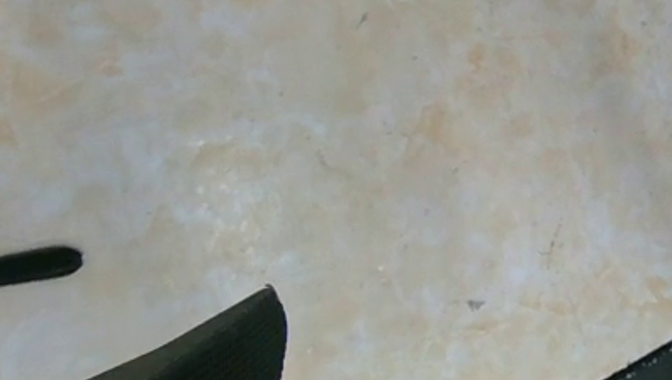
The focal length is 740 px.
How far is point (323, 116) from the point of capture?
1.123ft

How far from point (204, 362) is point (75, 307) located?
190 mm

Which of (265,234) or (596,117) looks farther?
(596,117)

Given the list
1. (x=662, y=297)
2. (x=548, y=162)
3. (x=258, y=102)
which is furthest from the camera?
(x=662, y=297)

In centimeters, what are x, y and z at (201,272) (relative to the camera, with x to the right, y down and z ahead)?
(-5.2, 3.3, 31.1)

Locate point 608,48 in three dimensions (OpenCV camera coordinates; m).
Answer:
(0.174, -0.092, 0.450)

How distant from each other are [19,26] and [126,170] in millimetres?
59

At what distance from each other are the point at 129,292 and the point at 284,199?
73 millimetres

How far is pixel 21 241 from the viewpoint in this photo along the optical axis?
0.28 m

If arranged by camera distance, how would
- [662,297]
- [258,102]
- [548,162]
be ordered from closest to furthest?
[258,102], [548,162], [662,297]

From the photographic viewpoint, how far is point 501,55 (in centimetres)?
40.0

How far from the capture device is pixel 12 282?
27.6 centimetres

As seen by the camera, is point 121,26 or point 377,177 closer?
point 121,26

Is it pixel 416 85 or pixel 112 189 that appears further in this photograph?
pixel 416 85

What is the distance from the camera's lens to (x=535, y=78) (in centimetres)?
41.4

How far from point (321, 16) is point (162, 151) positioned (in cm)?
9.5

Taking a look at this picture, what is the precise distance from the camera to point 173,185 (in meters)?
0.31

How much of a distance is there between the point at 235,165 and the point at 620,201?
0.26 m

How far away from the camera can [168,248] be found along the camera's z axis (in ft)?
1.00

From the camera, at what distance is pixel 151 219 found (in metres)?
0.30

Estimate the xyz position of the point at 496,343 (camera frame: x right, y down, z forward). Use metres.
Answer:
(0.088, 0.085, 0.393)

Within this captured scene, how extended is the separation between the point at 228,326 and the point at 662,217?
42.6cm

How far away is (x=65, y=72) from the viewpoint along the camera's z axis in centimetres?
28.9
